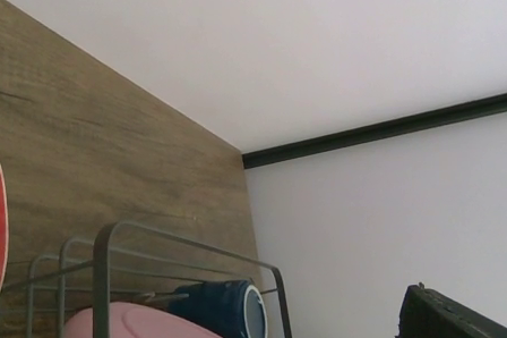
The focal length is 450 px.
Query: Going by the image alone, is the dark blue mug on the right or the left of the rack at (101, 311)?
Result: right
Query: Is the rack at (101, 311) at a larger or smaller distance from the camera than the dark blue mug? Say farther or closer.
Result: closer
